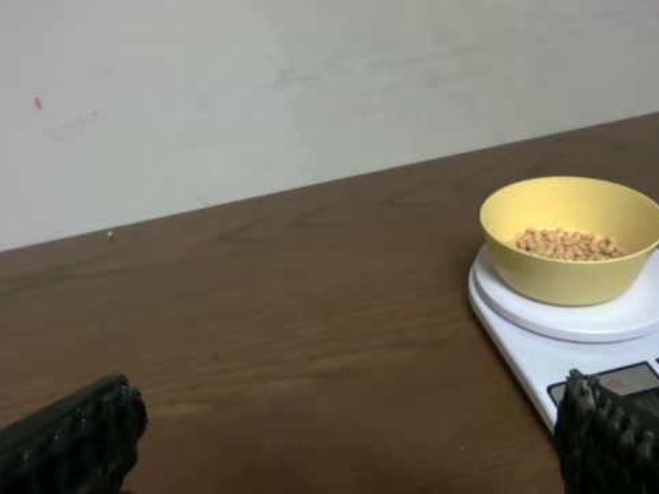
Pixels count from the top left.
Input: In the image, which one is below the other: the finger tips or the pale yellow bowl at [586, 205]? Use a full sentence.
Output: The finger tips appear below the pale yellow bowl at [586, 205] in the image.
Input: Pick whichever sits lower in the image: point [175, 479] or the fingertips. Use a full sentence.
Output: Point [175, 479] is lower in the image.
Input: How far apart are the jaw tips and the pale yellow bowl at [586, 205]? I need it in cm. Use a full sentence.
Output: The distance separating the pale yellow bowl at [586, 205] from the fingertips is 31.6 cm.
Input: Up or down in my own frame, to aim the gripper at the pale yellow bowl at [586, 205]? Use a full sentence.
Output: In the gripper's frame, the vertical direction toward the pale yellow bowl at [586, 205] is down.
